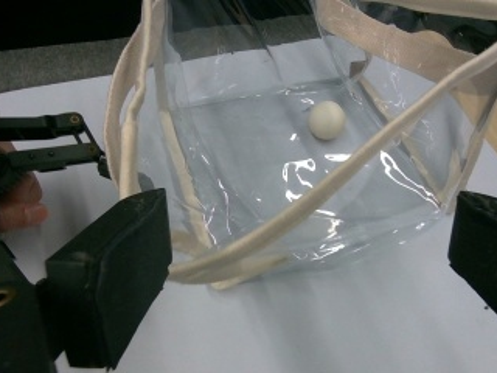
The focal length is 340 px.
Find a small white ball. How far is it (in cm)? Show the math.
Position in the image: (326, 118)
Edges: (326, 101), (326, 139)
Span in the image = 139 − 101 = 38 px
True span ≈ 4.0 cm
Distance = focal length × true span / span in the image = 340 × 4.0 / 38 = 35.8 cm
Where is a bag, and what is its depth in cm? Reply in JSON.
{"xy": [395, 44], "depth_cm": 26.5}
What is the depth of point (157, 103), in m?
0.356
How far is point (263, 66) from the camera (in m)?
0.412
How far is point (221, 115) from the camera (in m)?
0.370
